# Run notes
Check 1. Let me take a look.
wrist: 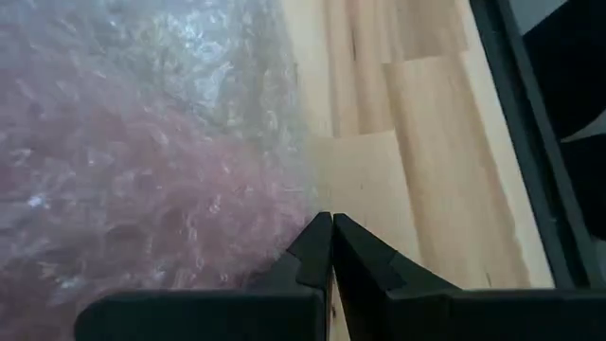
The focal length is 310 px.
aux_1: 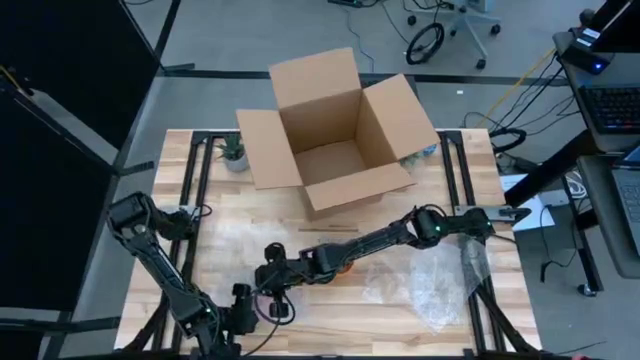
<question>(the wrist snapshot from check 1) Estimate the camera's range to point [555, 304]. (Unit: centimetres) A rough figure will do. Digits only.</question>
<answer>3</answer>
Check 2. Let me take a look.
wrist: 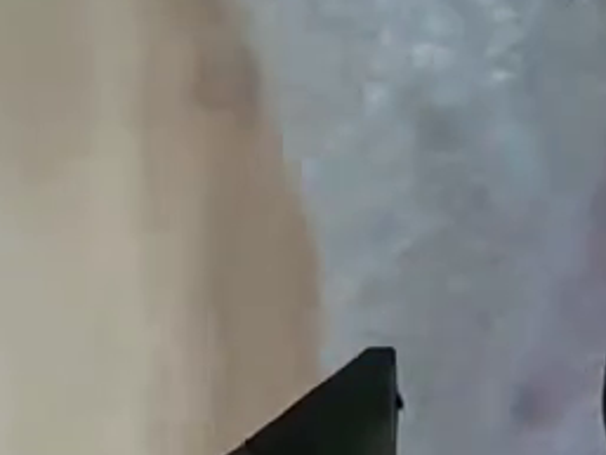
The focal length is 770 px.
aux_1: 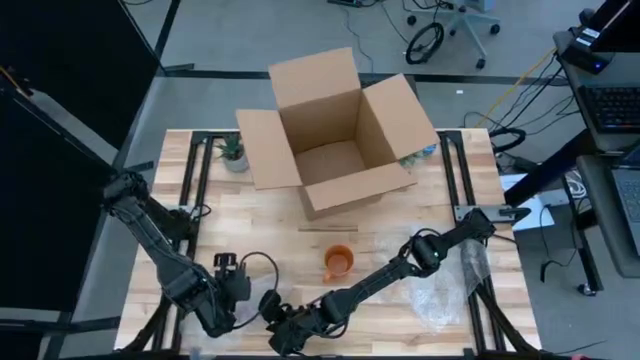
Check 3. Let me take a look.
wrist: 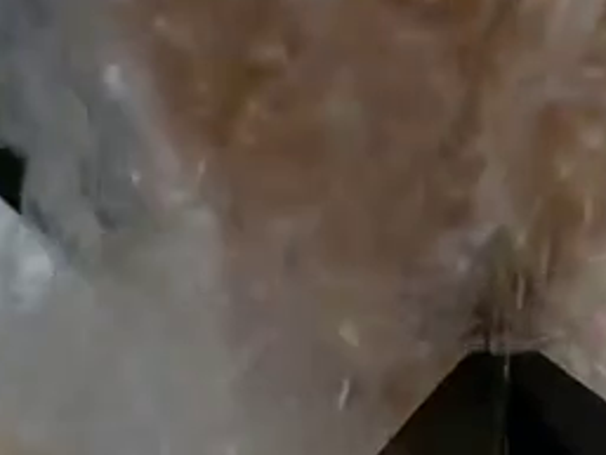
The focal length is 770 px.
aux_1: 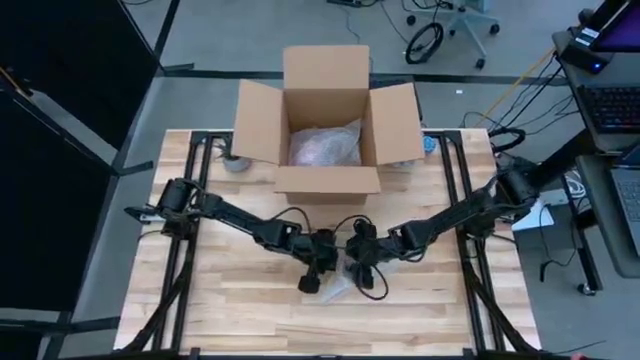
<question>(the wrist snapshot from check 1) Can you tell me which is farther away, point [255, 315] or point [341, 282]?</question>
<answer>point [341, 282]</answer>
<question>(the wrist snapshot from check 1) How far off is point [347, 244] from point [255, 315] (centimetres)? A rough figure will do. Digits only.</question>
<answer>5</answer>
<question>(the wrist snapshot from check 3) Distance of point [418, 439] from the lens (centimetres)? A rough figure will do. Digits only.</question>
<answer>7</answer>
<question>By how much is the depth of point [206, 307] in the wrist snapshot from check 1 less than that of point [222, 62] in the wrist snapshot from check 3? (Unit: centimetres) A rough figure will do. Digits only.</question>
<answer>9</answer>
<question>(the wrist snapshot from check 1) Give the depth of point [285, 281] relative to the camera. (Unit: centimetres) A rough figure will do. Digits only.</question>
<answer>6</answer>
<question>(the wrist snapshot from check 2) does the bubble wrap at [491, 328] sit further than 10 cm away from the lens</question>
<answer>yes</answer>
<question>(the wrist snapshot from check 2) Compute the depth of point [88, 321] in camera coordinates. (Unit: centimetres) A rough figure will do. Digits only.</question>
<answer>25</answer>
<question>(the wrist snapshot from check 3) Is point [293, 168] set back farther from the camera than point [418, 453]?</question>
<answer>yes</answer>
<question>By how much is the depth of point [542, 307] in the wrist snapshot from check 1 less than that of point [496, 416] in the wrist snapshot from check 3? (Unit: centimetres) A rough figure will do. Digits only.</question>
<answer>4</answer>
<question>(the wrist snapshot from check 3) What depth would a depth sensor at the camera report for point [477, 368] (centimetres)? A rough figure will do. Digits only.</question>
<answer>9</answer>
